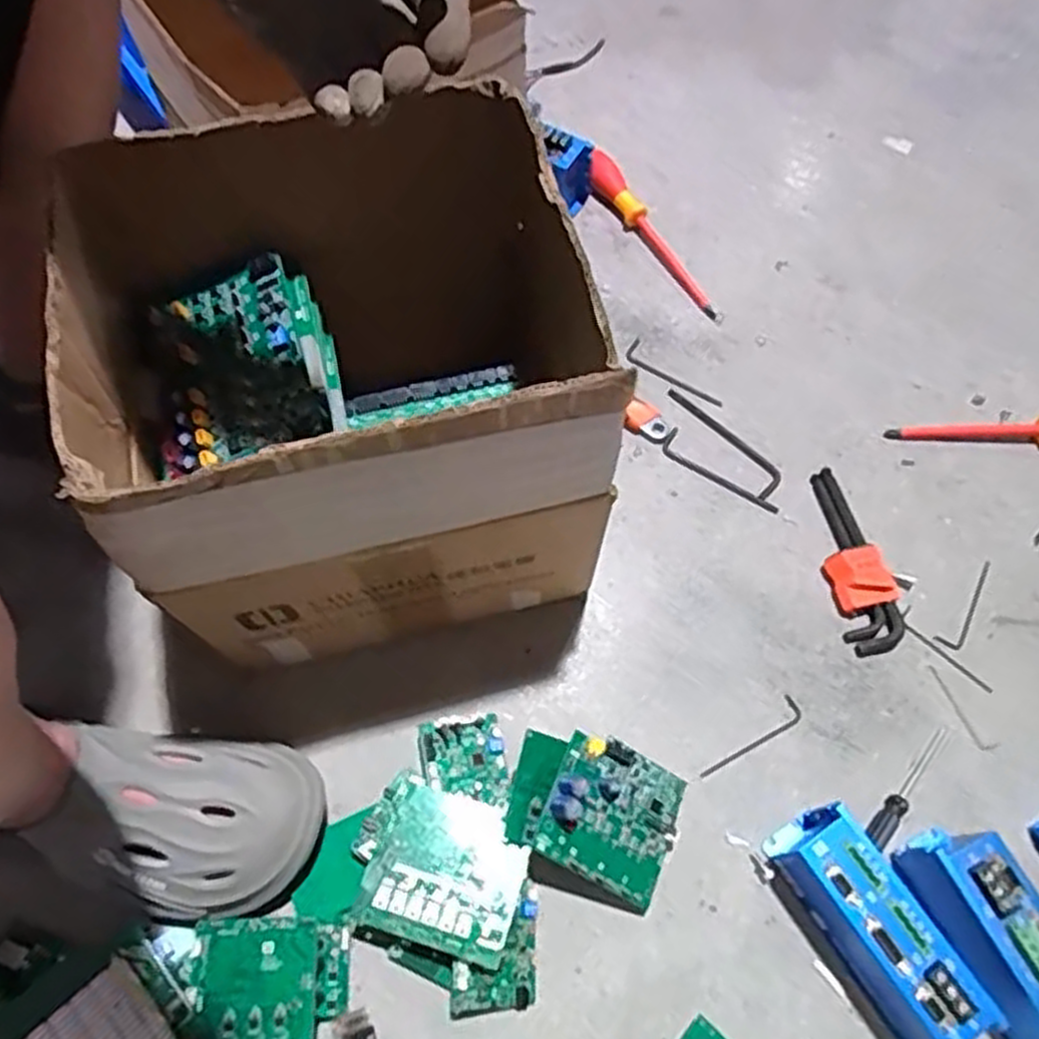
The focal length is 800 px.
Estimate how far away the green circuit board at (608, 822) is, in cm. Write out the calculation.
Endpoints: (638, 752), (585, 881)
Real size ~ 10.4 cm
Size in pixels = sqrt((638 - 585)**2 + (881 - 752)**2) = 139 px
Distance = focal length * real size / size in pixels = 800 * 10.4 / 139 = 59.9 cm
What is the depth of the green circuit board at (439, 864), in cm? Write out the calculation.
Endpoints: (469, 797), (420, 945)
Real size ~ 11.5 cm
Size in pixels = sqrt((469 - 420)**2 + (945 - 797)**2) = 156 px
Distance = focal length * real size / size in pixels = 800 * 11.5 / 156 = 59.0 cm
